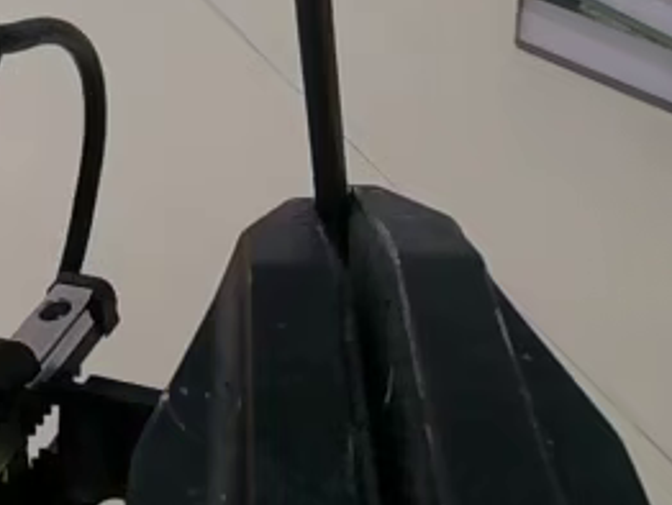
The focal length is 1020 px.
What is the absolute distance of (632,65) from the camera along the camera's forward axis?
0.487 metres

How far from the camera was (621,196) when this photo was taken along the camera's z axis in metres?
0.442

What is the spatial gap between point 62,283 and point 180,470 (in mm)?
142

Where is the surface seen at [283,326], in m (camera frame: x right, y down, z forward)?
(-0.004, 0.005, 0.073)

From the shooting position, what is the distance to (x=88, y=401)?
7.11 inches

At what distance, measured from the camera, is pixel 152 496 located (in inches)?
2.55

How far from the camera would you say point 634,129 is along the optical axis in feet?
1.566

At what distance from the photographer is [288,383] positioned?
0.068 m

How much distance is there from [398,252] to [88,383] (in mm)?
119

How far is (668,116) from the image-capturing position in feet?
1.593

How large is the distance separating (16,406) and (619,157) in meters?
0.353

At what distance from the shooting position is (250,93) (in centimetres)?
50.8

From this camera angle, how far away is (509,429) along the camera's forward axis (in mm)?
67

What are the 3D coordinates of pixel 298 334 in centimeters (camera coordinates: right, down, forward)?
(-0.3, 0.6, 7.2)

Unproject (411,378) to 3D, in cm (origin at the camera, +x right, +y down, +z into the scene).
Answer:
(0.5, 0.8, 7.0)
